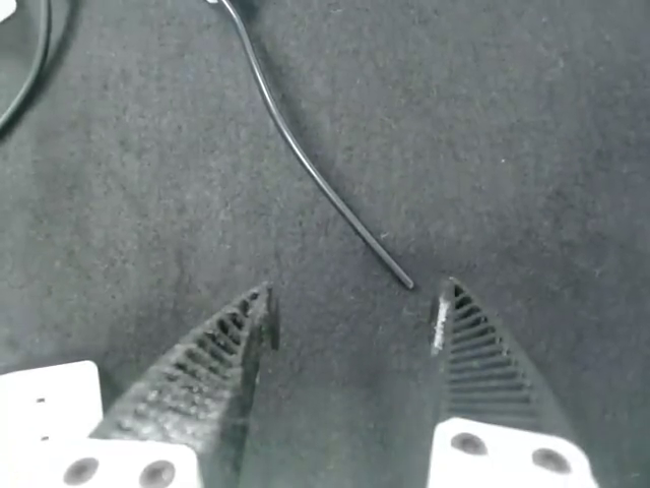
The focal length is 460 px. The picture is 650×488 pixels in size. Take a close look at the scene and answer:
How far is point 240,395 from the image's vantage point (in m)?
0.091

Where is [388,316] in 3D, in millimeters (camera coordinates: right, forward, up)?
(24, 161, -28)

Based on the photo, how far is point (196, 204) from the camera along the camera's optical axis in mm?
173

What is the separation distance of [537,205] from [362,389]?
88mm

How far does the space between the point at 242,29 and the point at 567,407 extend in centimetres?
17.7

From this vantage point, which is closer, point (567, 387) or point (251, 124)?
point (567, 387)

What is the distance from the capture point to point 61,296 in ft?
0.568

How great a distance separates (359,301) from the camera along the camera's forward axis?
16.3 cm

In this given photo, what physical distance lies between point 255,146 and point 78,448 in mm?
123

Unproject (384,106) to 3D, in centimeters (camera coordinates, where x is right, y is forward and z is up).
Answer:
(2.4, 17.1, 4.9)

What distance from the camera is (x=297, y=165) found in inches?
6.75

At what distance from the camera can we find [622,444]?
0.149 metres

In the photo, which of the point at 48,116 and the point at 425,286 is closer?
the point at 425,286

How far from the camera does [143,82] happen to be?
181 millimetres

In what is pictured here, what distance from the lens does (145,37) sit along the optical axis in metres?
0.184

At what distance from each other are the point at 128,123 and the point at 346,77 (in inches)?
3.38

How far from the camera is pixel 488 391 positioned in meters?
0.090

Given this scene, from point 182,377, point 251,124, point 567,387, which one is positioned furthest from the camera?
point 251,124

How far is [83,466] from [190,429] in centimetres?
1.6

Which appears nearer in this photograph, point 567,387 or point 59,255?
point 567,387

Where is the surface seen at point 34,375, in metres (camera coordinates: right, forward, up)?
(-0.098, 0.159, -0.047)

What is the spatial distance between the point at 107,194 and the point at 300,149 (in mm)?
76

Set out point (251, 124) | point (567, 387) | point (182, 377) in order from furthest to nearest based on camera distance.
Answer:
point (251, 124) > point (567, 387) > point (182, 377)
